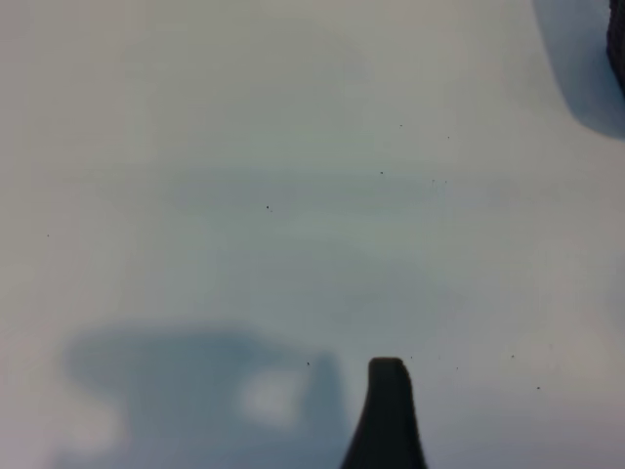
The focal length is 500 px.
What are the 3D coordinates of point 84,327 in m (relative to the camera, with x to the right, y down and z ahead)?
(-0.146, 0.066, 0.316)

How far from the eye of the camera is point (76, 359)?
12.20 inches

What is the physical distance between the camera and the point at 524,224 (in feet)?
1.148

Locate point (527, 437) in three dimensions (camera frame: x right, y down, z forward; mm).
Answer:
(126, 130, 306)

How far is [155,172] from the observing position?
35.1 cm

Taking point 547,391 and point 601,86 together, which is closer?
point 547,391

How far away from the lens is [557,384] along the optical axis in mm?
317

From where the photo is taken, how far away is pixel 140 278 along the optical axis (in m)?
0.327

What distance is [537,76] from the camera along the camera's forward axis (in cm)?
39.1

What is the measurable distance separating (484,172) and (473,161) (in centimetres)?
1.1

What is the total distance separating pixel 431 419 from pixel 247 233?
0.164m

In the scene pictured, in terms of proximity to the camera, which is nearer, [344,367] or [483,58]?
[344,367]

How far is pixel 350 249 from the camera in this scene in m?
0.338

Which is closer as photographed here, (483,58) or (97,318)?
(97,318)

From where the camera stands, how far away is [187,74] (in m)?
0.378

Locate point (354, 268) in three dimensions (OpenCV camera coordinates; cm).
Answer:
(2.3, 3.1, 33.4)

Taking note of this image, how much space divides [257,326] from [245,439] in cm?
6.5

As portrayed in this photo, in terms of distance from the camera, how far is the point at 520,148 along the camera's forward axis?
1.213 ft

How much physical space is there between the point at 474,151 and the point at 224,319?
0.211 meters

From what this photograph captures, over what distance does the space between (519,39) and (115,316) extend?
0.361 m

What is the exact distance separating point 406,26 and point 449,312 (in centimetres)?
22.5
